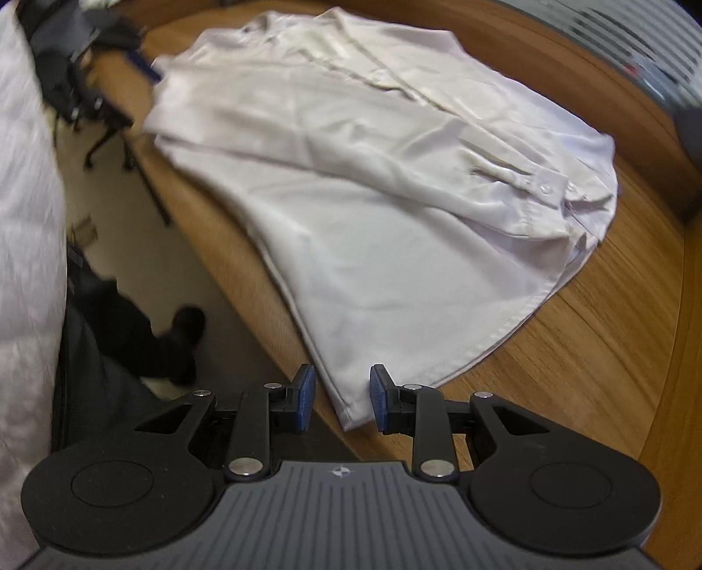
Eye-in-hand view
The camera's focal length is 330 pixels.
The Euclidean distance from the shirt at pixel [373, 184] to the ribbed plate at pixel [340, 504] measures 9.6 inches.
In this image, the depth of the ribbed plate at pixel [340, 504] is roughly 1.9 inches.
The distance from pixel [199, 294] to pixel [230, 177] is 35.4 inches.
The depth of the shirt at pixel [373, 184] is 10.1 inches.
